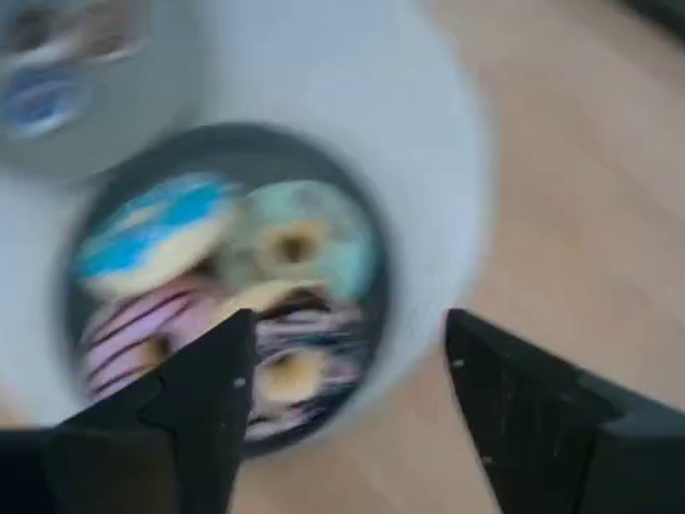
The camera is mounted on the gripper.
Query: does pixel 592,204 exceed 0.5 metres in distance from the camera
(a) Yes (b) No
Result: (b) No
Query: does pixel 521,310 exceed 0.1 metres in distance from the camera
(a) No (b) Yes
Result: (b) Yes
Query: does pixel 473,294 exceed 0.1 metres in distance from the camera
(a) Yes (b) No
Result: (a) Yes
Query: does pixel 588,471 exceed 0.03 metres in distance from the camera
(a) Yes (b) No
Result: (a) Yes
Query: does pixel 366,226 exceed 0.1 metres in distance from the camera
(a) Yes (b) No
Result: (a) Yes
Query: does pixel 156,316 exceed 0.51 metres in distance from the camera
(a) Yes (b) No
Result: (b) No
